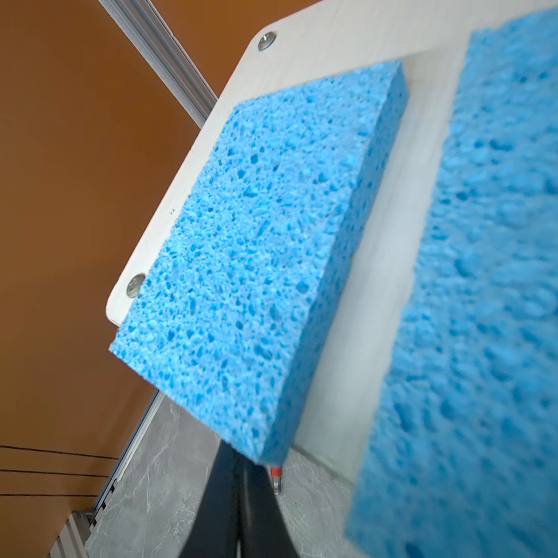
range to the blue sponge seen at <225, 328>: 0.092 m
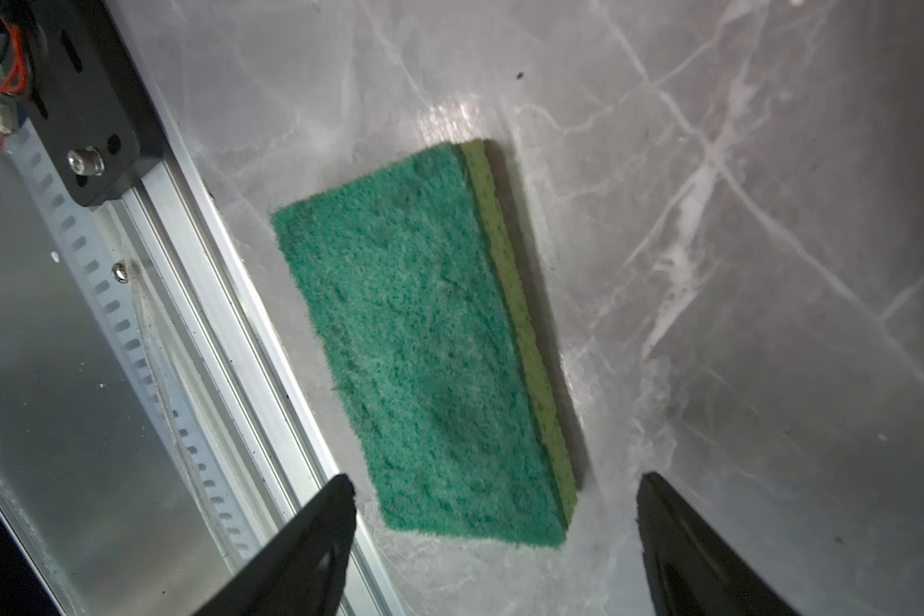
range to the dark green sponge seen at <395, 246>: 0.104 m
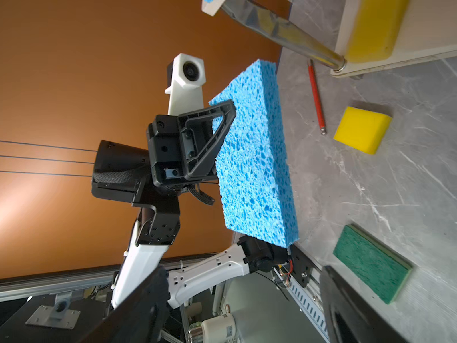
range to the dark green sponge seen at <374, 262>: 0.349 m
